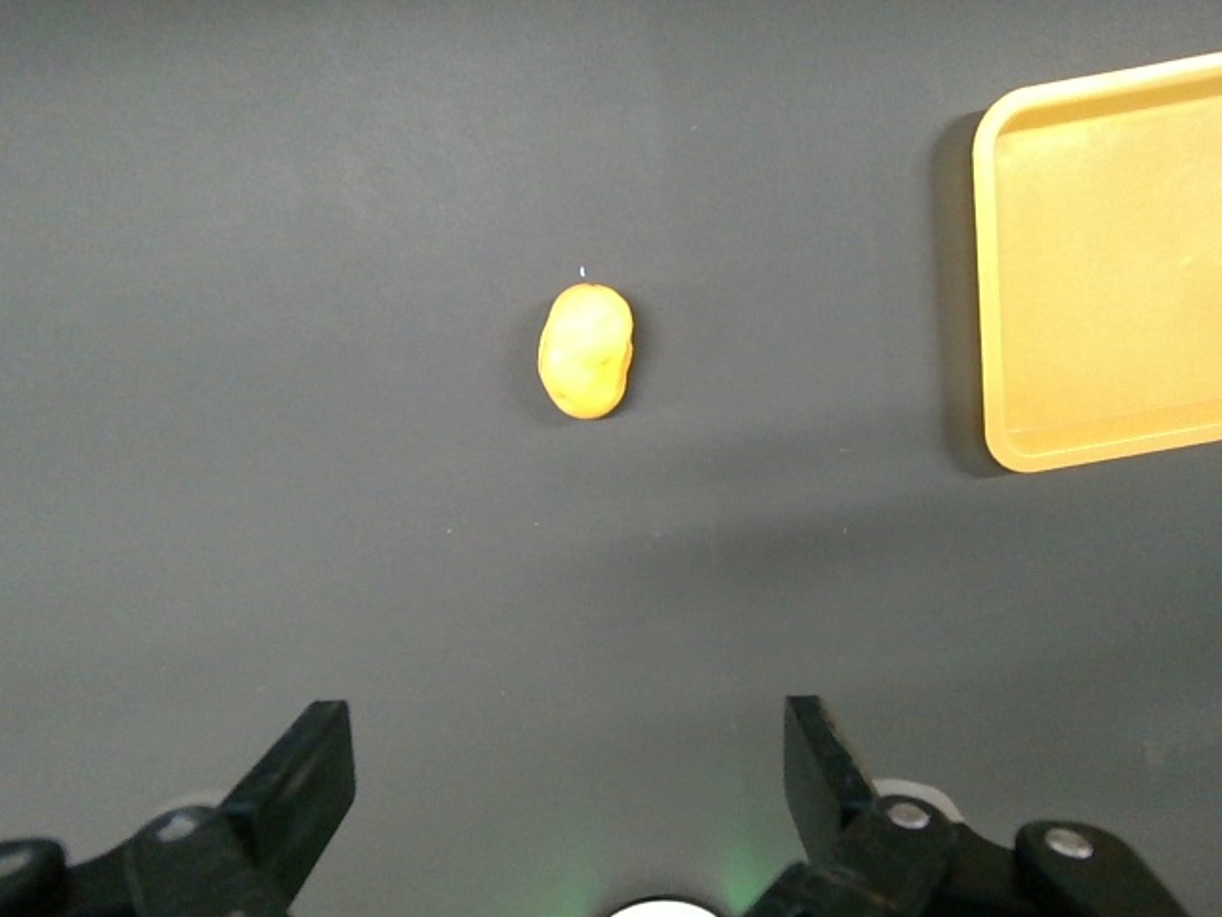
the potato broader than 30 mm
1. Yes
2. No
Answer: 1. Yes
depth from camera for the potato
1. 2169 mm
2. 484 mm
3. 1025 mm
Answer: 2. 484 mm
Can you estimate how long the potato is?
1. 89 mm
2. 188 mm
Answer: 1. 89 mm
